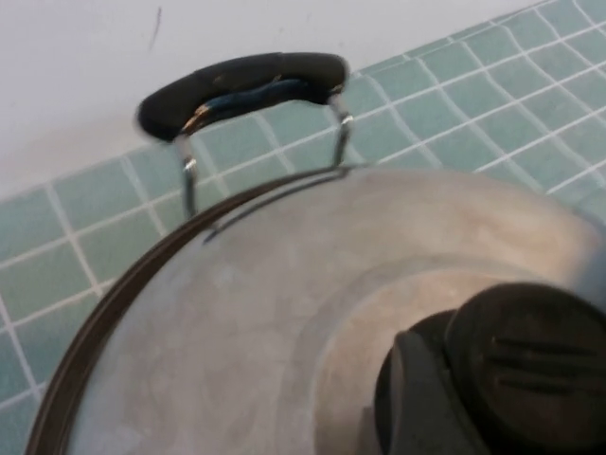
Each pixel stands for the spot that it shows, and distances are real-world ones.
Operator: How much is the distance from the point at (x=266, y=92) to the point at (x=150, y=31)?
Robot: 133 mm
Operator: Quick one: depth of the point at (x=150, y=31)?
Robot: 320 mm
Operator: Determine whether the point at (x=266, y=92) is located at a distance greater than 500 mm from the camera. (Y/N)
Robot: N
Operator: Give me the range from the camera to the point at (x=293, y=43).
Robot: 373 mm
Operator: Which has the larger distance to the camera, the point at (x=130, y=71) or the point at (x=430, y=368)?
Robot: The point at (x=130, y=71)
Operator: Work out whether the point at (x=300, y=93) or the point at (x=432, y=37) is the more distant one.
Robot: The point at (x=432, y=37)
